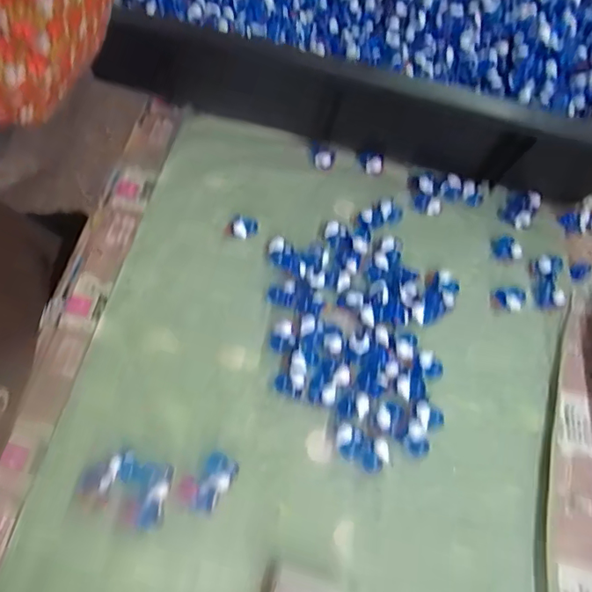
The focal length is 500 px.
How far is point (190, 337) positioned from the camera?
33.1 cm

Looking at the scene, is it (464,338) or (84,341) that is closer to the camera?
(84,341)

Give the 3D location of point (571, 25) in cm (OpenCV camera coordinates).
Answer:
(20.4, -20.4, 37.0)

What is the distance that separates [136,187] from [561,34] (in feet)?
1.13

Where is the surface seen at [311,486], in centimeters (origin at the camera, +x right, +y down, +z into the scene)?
(0.7, 10.7, 31.1)

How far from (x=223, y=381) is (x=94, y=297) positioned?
104mm

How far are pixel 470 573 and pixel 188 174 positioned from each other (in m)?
0.31

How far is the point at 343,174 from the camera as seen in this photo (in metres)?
0.39

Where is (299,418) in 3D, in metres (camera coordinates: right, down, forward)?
(0.000, 0.072, 0.321)

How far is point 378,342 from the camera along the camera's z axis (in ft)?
1.09

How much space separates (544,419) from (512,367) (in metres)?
0.03

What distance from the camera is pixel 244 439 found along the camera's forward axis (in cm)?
31.2

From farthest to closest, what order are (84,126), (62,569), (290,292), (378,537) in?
(84,126)
(290,292)
(378,537)
(62,569)

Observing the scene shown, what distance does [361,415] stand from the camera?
1.042ft

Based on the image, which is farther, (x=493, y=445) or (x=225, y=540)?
(x=493, y=445)

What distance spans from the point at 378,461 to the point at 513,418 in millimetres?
93

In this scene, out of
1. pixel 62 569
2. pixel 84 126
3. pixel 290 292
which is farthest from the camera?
pixel 84 126

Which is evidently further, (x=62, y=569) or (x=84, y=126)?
(x=84, y=126)

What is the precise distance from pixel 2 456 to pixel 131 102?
3.796ft

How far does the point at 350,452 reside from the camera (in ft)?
1.03

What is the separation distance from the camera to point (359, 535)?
0.30m

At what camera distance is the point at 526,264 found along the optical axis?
0.37 m

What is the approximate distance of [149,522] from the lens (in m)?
0.29
